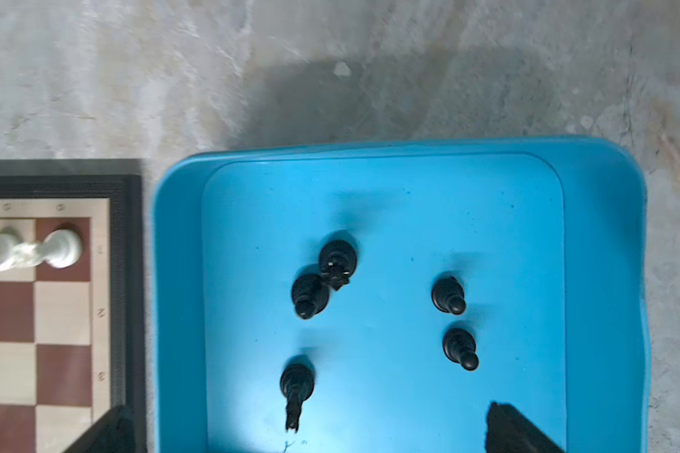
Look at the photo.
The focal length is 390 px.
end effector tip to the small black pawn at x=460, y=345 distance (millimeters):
120
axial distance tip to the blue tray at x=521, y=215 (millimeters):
107
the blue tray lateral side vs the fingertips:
right
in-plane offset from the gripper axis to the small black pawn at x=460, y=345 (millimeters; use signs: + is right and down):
(75, 53)
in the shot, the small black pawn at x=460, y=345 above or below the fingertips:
above
